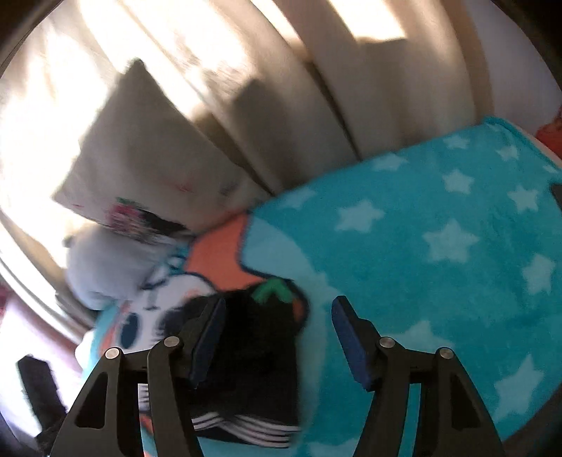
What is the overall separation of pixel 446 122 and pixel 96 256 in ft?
2.501

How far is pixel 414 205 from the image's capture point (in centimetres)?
21.5

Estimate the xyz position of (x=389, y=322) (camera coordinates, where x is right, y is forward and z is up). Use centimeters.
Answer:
(9.4, 15.6, -6.9)

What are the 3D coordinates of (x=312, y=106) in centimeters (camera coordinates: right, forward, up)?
(5.1, 26.9, 19.6)

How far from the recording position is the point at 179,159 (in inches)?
10.26

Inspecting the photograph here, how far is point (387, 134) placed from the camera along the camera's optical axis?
0.300 meters

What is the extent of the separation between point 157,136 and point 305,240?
23.4cm

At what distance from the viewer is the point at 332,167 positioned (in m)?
0.348

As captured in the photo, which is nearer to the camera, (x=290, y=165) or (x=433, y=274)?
(x=433, y=274)

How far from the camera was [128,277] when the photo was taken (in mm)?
400

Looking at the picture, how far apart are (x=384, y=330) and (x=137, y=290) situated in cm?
49.0

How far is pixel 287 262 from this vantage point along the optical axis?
26.0 centimetres

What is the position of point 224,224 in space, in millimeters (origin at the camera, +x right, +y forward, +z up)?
(-96, 384, 30)

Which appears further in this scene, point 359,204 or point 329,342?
point 359,204

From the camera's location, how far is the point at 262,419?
0.132 m

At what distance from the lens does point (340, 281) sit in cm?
20.9

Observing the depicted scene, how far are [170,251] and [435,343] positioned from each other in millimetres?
468

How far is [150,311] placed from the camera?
34.4 cm

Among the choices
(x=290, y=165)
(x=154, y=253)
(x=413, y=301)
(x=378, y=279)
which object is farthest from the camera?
(x=154, y=253)

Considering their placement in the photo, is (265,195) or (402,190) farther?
(265,195)

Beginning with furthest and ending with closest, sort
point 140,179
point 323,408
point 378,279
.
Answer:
point 140,179
point 378,279
point 323,408

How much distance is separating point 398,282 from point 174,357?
185mm

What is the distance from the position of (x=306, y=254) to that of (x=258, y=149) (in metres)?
0.190
